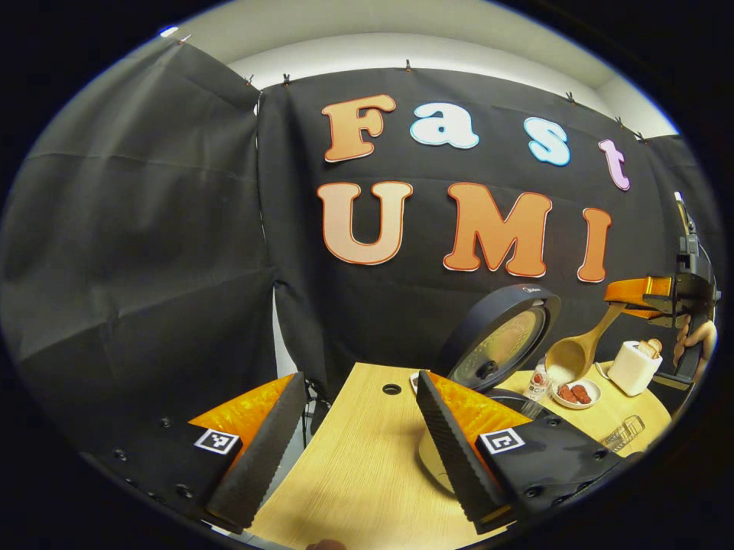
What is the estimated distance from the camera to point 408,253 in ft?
2.583

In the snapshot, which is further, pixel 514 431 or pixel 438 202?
pixel 438 202

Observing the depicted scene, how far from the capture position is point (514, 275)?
0.704 meters

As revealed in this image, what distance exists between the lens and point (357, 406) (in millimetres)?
569

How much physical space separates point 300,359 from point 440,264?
772mm

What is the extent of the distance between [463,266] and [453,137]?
1.649 feet

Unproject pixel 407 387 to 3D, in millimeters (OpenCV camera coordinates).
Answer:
(129, 394, 674)

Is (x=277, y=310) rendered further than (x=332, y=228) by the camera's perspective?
Yes

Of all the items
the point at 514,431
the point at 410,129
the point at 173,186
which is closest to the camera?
the point at 514,431

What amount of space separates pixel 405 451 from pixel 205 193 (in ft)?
3.060

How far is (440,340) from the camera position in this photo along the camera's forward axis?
0.816m

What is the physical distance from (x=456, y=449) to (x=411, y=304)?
0.767 meters

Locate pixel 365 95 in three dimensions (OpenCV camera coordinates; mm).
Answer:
(2, -785, 699)

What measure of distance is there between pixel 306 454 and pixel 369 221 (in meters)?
0.775

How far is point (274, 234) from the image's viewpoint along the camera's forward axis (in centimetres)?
89.2

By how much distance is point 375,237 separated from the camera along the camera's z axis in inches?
31.73

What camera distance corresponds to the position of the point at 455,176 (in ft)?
2.281

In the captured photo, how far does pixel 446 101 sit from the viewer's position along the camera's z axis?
0.638 m

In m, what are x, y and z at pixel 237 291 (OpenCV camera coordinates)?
(-0.428, 0.062, 0.726)

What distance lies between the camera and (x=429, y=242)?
0.759 metres

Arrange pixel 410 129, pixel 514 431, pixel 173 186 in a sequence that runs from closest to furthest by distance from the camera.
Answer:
pixel 514 431
pixel 173 186
pixel 410 129

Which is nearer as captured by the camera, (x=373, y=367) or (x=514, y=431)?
(x=514, y=431)

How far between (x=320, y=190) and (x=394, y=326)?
0.620 m
